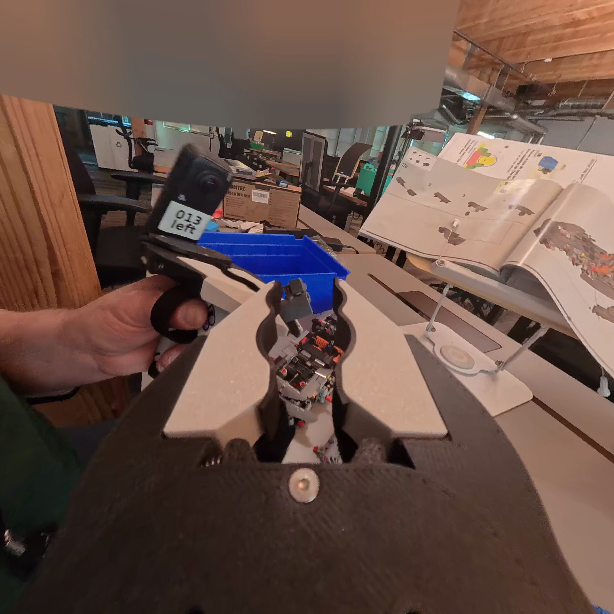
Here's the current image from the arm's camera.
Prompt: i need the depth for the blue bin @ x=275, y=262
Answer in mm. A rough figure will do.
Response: 656 mm.

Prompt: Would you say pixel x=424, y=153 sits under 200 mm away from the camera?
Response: Nope.

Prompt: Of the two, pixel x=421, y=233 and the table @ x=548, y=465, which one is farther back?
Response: Pixel x=421, y=233.

